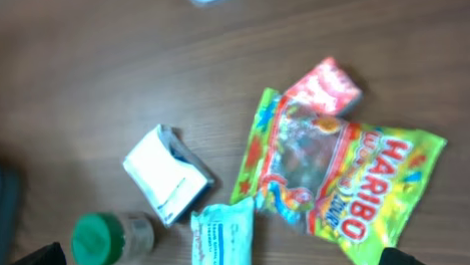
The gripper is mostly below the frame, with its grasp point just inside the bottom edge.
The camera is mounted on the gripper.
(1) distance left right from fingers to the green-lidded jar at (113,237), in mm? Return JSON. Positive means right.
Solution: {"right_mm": -123}
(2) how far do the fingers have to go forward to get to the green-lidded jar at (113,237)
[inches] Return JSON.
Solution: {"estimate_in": 8.6}
